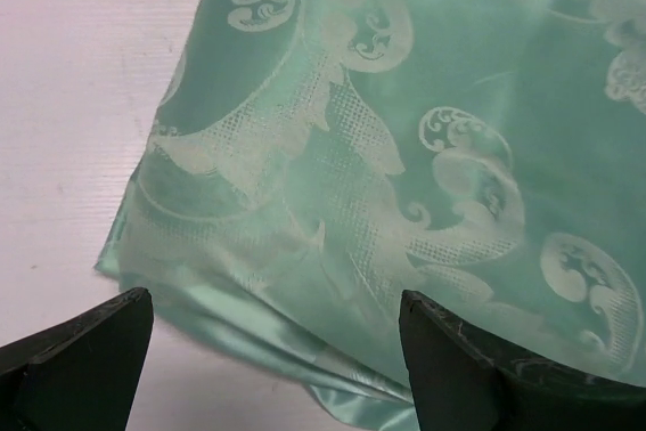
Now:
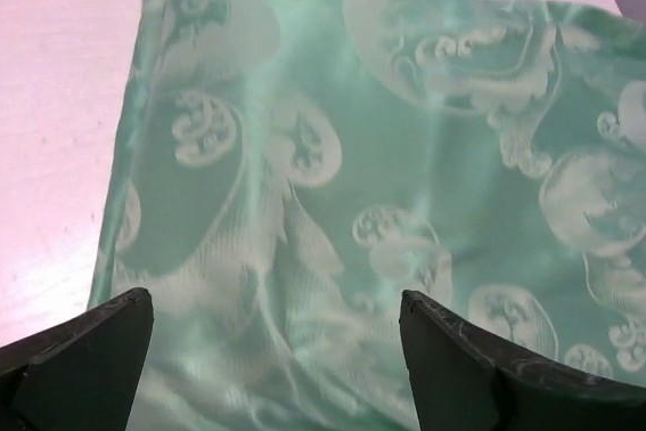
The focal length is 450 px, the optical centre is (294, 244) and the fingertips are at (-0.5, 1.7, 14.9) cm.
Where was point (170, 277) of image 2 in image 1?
[197, 135]
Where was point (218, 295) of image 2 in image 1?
[239, 166]
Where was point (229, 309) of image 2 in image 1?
[247, 183]
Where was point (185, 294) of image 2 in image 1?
[207, 155]
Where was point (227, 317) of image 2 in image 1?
[243, 190]
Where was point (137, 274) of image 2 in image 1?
[167, 130]
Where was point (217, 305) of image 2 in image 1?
[235, 174]
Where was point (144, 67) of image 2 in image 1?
out of view
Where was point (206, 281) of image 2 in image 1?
[231, 147]
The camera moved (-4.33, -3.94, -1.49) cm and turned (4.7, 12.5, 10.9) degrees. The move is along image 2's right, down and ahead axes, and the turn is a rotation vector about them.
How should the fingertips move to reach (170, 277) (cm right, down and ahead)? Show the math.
In image 1: (197, 135)
Lens distortion: small
With the camera's turn undone = (197, 135) rotated by (-4.7, -12.5, -10.9) degrees = (73, 197)
Parallax in x = 73 − 170 = -97 px
Pixels from centre = 73 − 294 = -221 px
Depth = (focal length × move right − pixels from centre × move ahead) ÷ parallax = (450 × (-4.33) − (-221) × (-1.49)) ÷ (-97) = (-1948.5 − 329.29) ÷ (-97) = -2277.79 ÷ (-97) = 23.5 cm
Right of the camera = (x − centre x) × depth ÷ focal length = (170 − 294) × 23.5 ÷ 450 = -6.5 cm
Down from the camera = (y − centre y) × depth ÷ focal length = (277 − 244) × 23.5 ÷ 450 = 1.7 cm
From the fingertips = (right, down, depth) − fingertips = (-6.5, 1.7, 23.5) − (-0.5, 1.7, 14.9) = (-6.0, 0.0, 8.6) cm
Between the fingers? no
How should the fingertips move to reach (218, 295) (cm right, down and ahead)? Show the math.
In image 1: (239, 166)
Lens distortion: small
With the camera's turn undone = (239, 166) rotated by (-4.7, -12.5, -10.9) degrees = (125, 222)
Parallax in x = 125 − 218 = -93 px
Pixels from centre = 125 − 294 = -169 px
Depth = (focal length × move right − pixels from centre × move ahead) ÷ parallax = (450 × (-4.33) − (-169) × (-1.49)) ÷ (-93) = (-1948.5 − 251.81) ÷ (-93) = -2200.31 ÷ (-93) = 23.7 cm
Right of the camera = (x − centre x) × depth ÷ focal length = (218 − 294) × 23.7 ÷ 450 = -4.0 cm
Down from the camera = (y − centre y) × depth ÷ focal length = (295 − 244) × 23.7 ÷ 450 = 2.7 cm
From the fingertips = (right, down, depth) − fingertips = (-4.0, 2.7, 23.7) − (-0.5, 1.7, 14.9) = (-3.5, 1.0, 8.8) cm
Between the fingers? no
